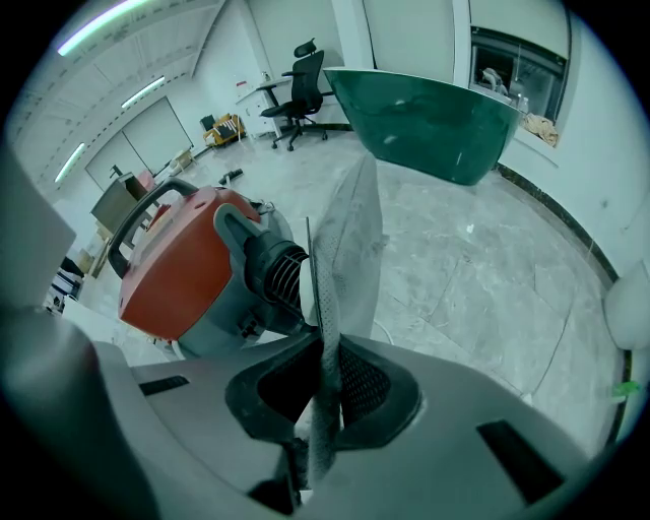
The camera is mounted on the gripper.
The distance from the camera to the surface at <390, 190> is 74.1 cm.
The picture puts the black ribbed port @ <272, 273> at a depth of 11.4 cm.
From where the picture was taken, the surface at <202, 297> is about 11.4 cm away.
The surface at <251, 261> is at a depth of 12.0 cm.
From the viewpoint of this photo, the surface at <263, 249> is 12.1 cm away.
